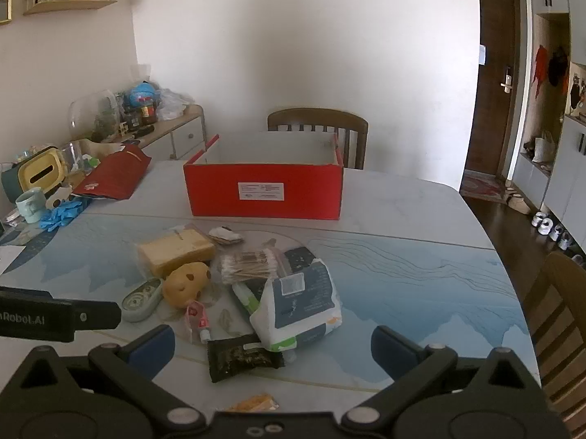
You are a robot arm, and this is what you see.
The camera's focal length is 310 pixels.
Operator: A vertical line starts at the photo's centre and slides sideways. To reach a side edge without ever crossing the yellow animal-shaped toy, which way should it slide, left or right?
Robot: Right.
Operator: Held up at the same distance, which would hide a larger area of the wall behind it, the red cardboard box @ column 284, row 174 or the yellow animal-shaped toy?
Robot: The red cardboard box.
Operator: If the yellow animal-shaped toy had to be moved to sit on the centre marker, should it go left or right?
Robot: Right.
